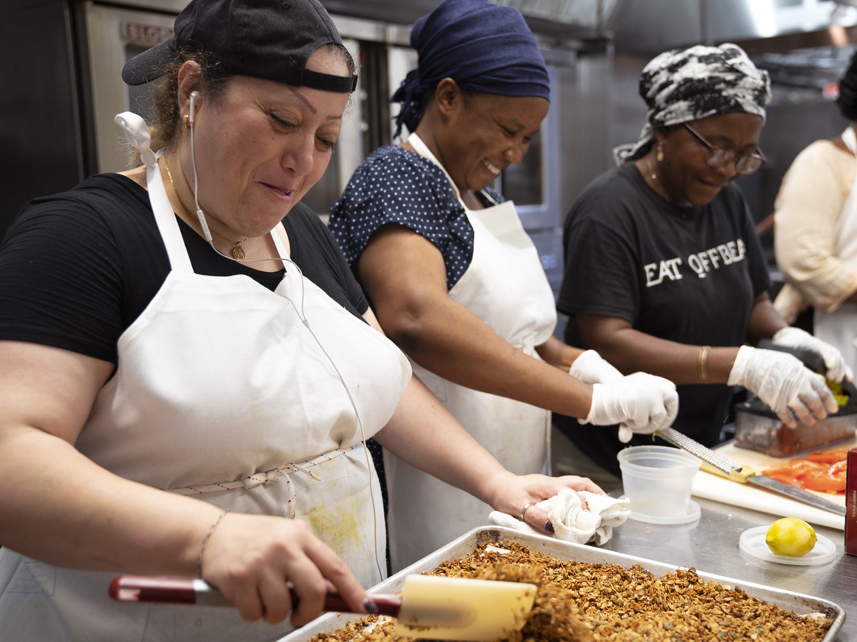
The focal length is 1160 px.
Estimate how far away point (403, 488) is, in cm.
174.3
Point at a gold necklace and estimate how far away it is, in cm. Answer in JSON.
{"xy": [237, 243], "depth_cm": 130.2}
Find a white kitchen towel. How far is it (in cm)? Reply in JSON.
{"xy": [574, 517], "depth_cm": 138.4}
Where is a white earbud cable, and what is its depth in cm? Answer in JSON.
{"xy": [304, 321], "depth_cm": 129.9}
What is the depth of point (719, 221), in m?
2.156
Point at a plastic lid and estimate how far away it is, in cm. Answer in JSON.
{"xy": [764, 553], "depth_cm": 143.5}
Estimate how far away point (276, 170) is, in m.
1.221
